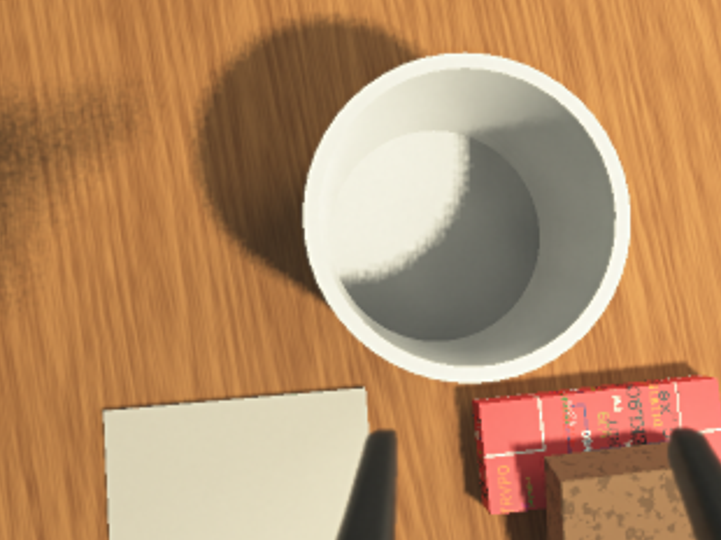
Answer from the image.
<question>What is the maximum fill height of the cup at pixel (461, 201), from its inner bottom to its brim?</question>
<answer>7.3 centimeters.</answer>
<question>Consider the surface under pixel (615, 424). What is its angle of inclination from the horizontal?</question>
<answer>0°.</answer>
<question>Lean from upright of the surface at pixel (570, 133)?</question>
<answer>4°.</answer>
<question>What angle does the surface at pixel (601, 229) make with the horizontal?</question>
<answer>87°.</answer>
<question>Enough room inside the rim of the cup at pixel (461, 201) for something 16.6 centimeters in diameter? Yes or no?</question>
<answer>No.</answer>
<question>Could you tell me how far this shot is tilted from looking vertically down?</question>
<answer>4°.</answer>
